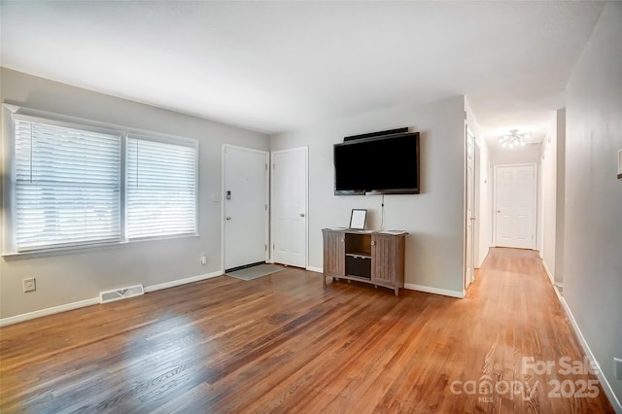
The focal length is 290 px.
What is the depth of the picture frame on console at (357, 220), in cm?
418.4
